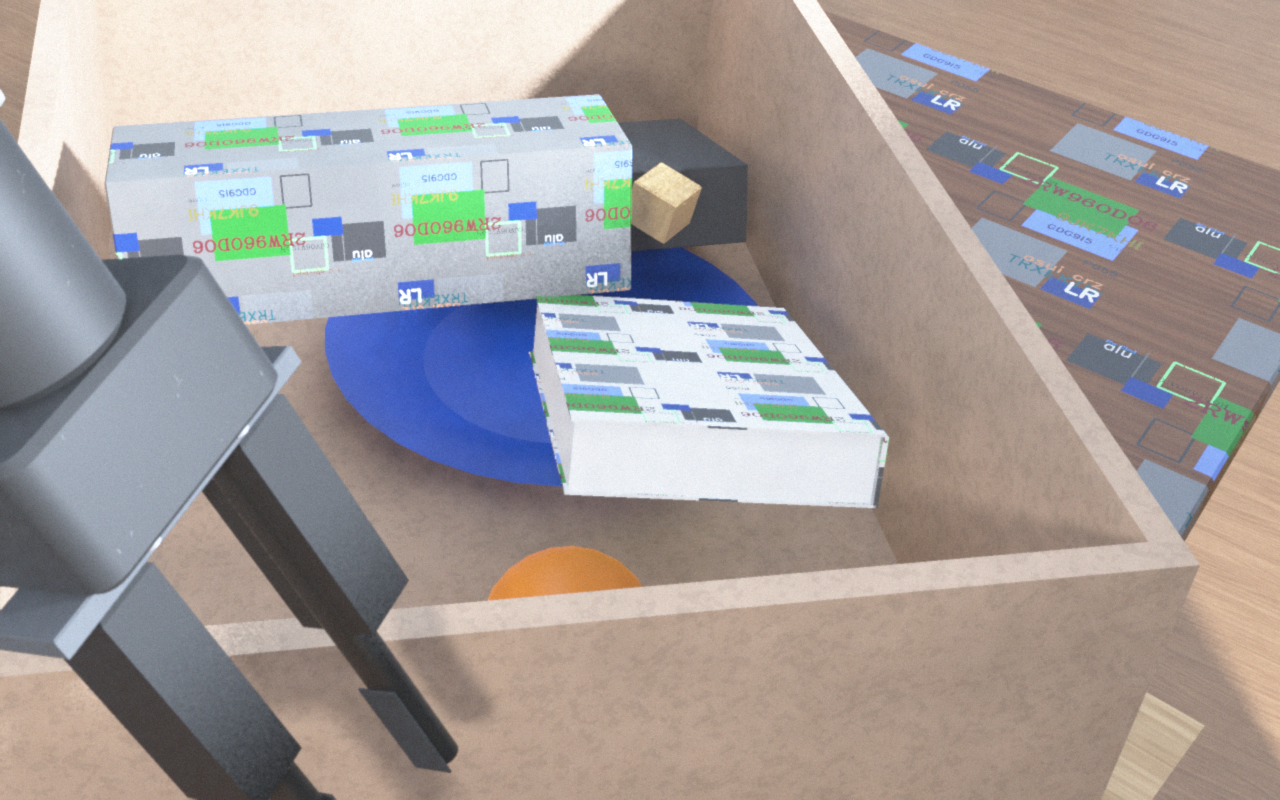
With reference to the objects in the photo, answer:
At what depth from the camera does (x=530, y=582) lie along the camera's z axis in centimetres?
64.2

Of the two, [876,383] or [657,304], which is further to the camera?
[876,383]

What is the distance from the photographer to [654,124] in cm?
98.0

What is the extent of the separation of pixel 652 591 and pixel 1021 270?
56.1 cm

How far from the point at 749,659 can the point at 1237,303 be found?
593mm

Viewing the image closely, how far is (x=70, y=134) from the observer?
2.529ft

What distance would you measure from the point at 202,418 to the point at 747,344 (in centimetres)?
37.3

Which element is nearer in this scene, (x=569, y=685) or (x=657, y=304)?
(x=569, y=685)

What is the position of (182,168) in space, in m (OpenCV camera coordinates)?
(-0.191, -0.097, 0.676)

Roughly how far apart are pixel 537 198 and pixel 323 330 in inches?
8.75

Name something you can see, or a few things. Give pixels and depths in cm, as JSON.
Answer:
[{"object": "block", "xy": [663, 202], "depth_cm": 83.6}]

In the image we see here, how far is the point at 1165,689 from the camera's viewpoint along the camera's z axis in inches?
67.64

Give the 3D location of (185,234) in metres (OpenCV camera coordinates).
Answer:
(-0.191, -0.070, 0.680)

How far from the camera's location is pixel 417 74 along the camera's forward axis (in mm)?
1017

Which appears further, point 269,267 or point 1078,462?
point 269,267

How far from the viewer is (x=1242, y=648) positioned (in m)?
1.777

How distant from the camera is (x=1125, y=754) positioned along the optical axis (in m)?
0.700

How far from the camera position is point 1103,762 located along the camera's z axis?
60.7 cm
